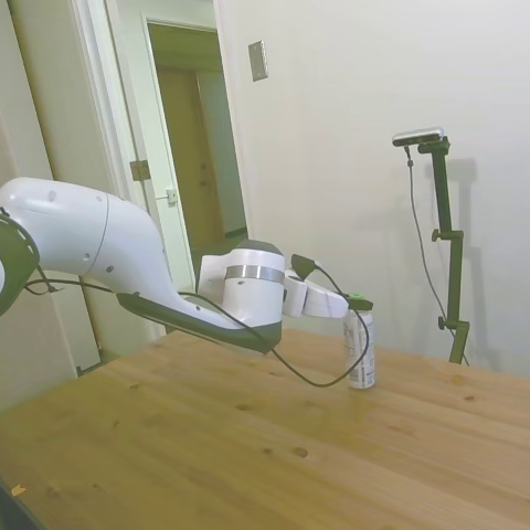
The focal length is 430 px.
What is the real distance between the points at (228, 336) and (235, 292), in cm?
7.2
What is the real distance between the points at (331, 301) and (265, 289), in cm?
14.1
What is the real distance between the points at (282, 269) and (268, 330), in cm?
10.2
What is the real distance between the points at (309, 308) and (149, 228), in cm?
31.8
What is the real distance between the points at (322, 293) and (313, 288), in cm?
1.8
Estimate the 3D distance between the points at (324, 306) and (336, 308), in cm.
2.2
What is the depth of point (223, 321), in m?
0.621
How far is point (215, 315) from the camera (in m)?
0.617
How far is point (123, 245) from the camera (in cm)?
51.1
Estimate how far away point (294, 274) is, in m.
0.786
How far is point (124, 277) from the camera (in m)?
0.528
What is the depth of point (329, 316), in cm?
74.5
